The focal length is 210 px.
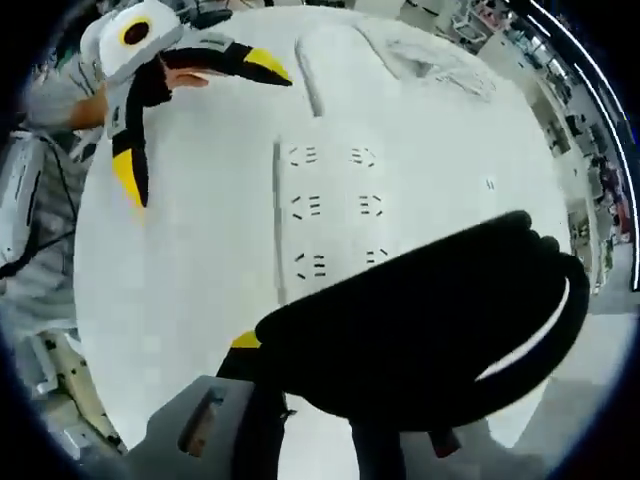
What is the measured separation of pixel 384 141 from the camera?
8.55 inches

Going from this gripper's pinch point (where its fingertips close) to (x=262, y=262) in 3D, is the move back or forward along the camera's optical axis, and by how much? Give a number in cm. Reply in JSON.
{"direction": "forward", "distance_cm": 6.6}

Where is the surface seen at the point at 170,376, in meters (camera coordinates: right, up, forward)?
(-0.168, -0.156, 0.156)

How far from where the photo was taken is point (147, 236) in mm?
172

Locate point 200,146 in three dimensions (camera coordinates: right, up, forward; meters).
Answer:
(-0.131, 0.103, 0.192)

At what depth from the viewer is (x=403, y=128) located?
224 millimetres

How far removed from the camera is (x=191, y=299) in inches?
6.96

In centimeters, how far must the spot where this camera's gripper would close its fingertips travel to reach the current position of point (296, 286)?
6.5

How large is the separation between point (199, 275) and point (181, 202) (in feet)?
0.254

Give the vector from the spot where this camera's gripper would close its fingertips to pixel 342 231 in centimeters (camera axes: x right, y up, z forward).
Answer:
(1.1, 6.2, 6.7)

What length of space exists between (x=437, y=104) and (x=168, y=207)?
39.4 cm

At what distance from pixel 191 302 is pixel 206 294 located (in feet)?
0.065

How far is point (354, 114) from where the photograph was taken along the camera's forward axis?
8.59 inches

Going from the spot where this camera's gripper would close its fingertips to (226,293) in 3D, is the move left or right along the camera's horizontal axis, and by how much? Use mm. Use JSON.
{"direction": "left", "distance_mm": 100}

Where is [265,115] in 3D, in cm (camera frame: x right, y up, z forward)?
(-6.0, 14.0, 20.5)

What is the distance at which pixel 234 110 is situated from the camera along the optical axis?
20.3 centimetres

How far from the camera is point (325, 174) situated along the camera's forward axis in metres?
0.198

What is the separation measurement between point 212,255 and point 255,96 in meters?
0.194

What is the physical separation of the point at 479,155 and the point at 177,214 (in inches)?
16.39

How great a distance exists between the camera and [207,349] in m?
0.173

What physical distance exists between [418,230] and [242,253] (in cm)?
18.0

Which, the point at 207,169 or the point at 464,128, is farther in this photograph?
the point at 464,128

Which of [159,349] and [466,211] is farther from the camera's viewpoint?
[466,211]

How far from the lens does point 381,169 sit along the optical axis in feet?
0.692
